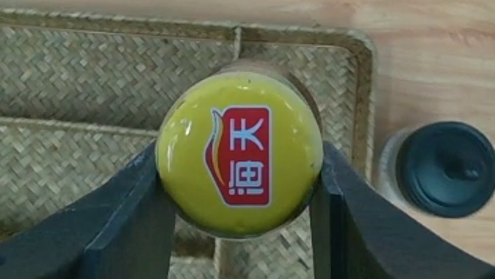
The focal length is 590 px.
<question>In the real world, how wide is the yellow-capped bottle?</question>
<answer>3.4 cm, roughly.</answer>
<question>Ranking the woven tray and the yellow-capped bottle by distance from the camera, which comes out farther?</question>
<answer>It would be the woven tray.</answer>
